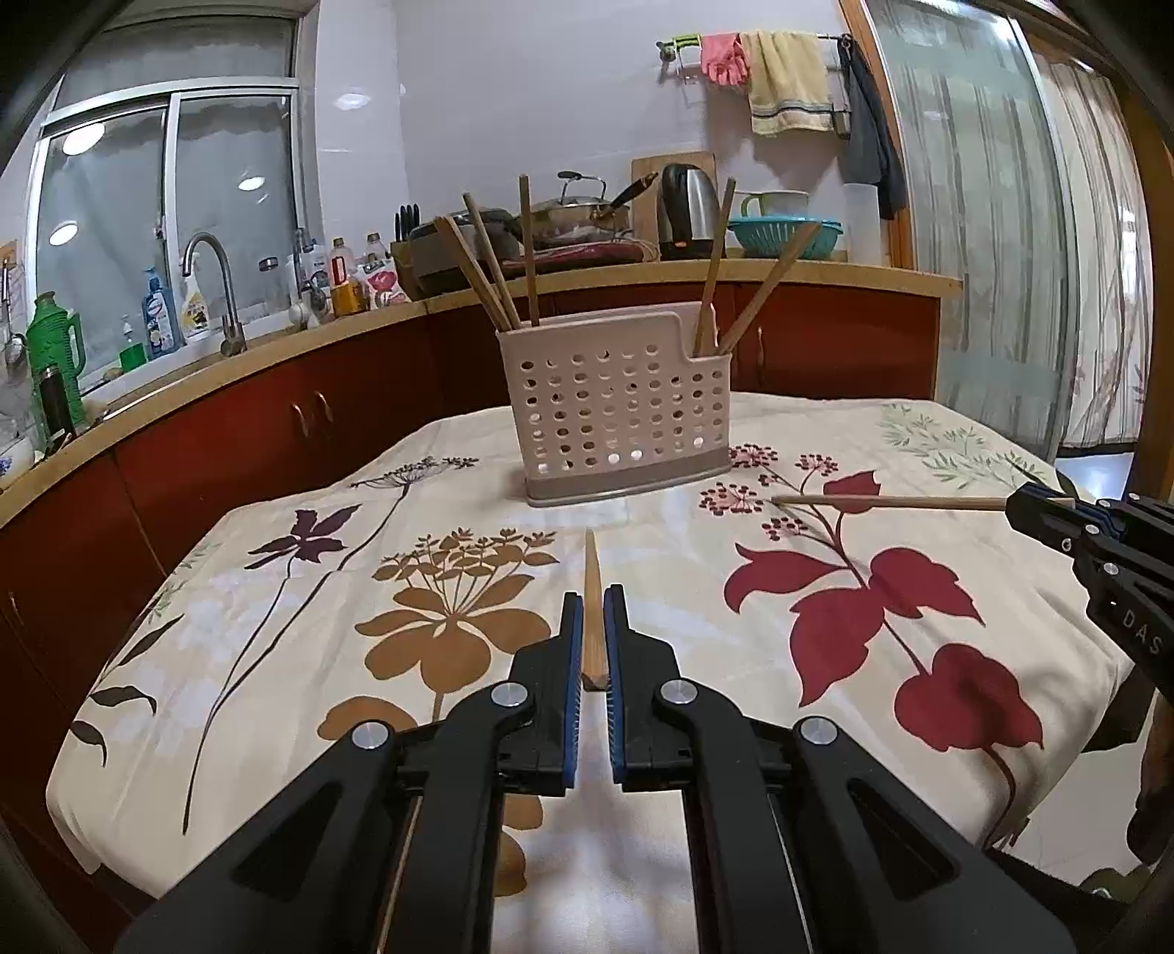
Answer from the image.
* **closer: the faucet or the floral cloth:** the floral cloth
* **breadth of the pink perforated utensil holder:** 18 cm
